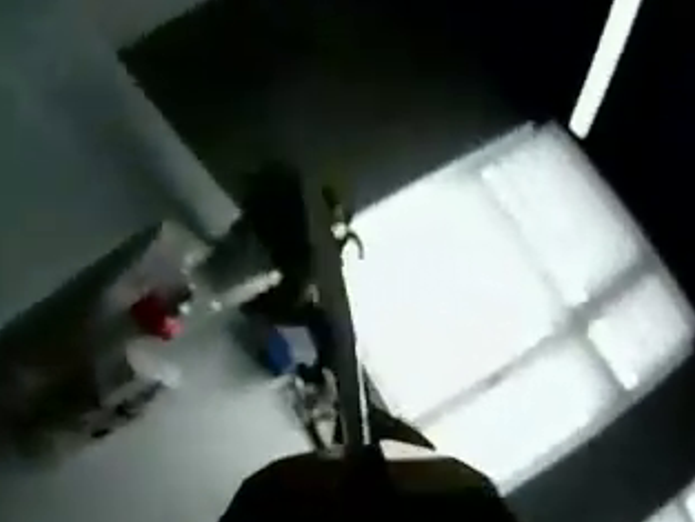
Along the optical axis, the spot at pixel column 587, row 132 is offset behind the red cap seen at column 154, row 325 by two hundred fifteen centimetres.
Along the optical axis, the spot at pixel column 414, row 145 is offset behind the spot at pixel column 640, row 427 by sixty-one centimetres.
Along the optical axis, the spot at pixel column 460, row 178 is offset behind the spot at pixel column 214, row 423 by two hundred four centimetres.
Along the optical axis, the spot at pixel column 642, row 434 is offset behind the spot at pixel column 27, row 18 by one hundred fifty-three centimetres.
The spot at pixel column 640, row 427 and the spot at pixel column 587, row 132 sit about one hundred seventy-one centimetres from each other.
